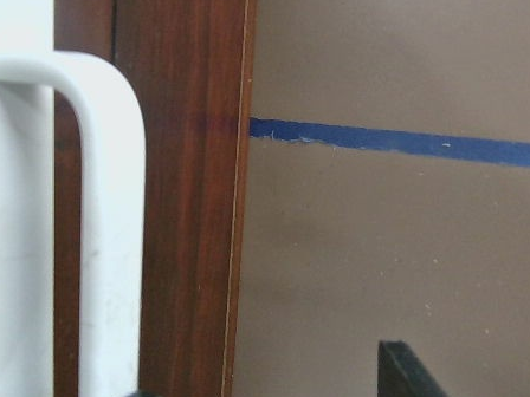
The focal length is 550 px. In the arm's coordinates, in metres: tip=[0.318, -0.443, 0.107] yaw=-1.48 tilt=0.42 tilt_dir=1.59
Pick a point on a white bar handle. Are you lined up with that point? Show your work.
White bar handle: at (0, 54)
Spot straight below the gripper: (339, 272)
Error right in the picture ~ -0.032 m
Error up in the picture ~ 0.086 m
Picture right, in the arm's axes = (cos(yaw), sin(yaw)) = (cos(-1.48), sin(-1.48)) = (0.091, -0.996)
Picture up, in the arm's axes = (-sin(yaw), cos(yaw)) = (0.996, 0.091)
Move = error right * picture right + error up * picture up = -0.032 * (0.091, -0.996) + 0.086 * (0.996, 0.091) = (0.083, 0.040) m
Target = tip + move = (0.318, -0.443) + (0.083, 0.040) = (0.401, -0.403) m
Distance to move = sqrt(0.083**2 + 0.040**2) = 0.092 m
Lined up (within 0.02 m)? 0.092 >= 0.02, so no
